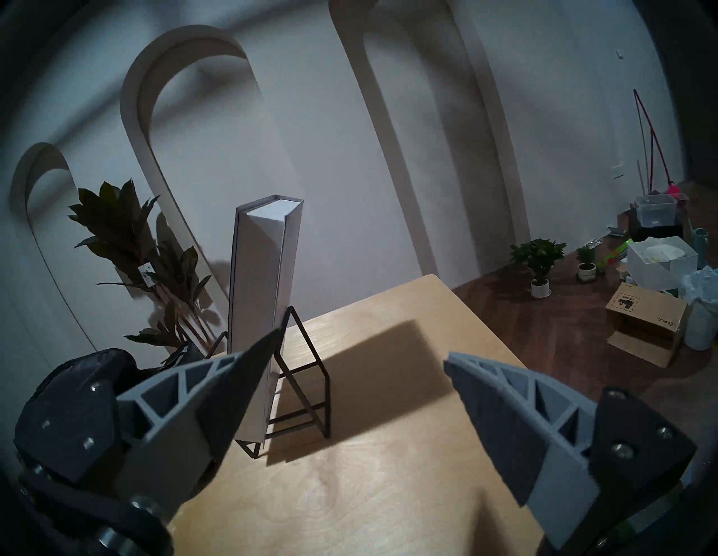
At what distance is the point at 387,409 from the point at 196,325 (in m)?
1.689

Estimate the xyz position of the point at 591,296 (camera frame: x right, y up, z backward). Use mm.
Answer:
(1286, -108, -1320)

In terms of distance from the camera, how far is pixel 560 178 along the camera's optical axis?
162.3 cm

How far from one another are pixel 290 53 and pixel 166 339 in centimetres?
171.7

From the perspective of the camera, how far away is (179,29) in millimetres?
1158

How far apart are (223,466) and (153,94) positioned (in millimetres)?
2031

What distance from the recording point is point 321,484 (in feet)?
0.912

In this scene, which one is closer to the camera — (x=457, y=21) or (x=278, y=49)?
(x=278, y=49)

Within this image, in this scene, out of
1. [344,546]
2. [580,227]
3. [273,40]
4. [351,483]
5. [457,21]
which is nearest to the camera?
[344,546]

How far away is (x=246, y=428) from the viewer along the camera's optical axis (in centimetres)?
30.6

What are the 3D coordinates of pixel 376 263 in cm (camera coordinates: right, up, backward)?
(13.3, 8.6, -169.7)

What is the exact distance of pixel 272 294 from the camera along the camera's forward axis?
9.46 inches

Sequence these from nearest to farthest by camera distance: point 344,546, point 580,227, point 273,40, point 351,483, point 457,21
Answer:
point 344,546, point 351,483, point 273,40, point 457,21, point 580,227

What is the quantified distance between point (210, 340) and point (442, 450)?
1.781 meters

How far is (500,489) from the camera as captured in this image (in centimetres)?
20.8

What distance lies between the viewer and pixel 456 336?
41.5cm

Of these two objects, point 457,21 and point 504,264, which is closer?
point 457,21

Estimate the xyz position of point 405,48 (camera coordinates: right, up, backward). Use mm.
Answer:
(305, 1391, -1474)

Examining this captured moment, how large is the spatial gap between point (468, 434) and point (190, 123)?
6.481ft

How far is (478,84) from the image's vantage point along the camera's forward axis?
5.144ft

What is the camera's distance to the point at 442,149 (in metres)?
1.691

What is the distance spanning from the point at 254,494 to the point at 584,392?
1.174m

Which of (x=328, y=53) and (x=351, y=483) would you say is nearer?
(x=351, y=483)
